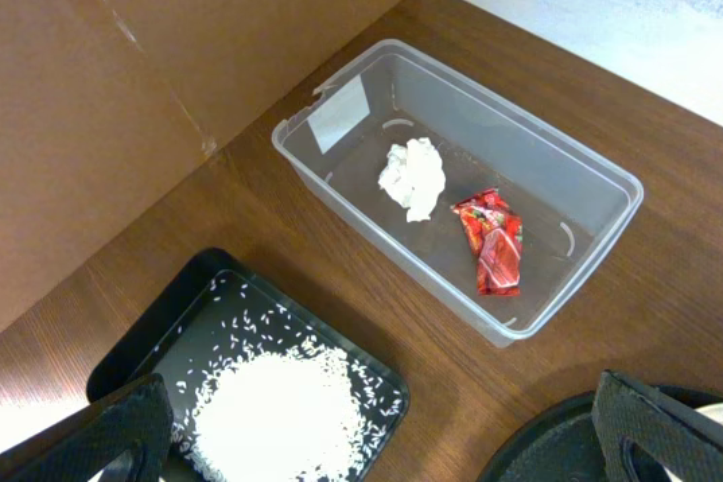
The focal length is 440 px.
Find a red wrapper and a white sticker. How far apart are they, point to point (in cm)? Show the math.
Red wrapper: at (490, 221), depth ≈ 44.1 cm
White sticker: at (345, 109), depth ≈ 50.7 cm
Offset in the image plane ≈ 20.2 cm
Depth offset = 50.7 - 44.1 = 6.6 cm
Straight-line distance = sqrt(offset in the image plane^2 + depth offset^2) = sqrt(20.2^2 + 6.6^2) = 21.3 cm
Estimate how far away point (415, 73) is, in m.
0.492
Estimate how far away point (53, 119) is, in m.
0.397
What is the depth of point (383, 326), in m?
0.443
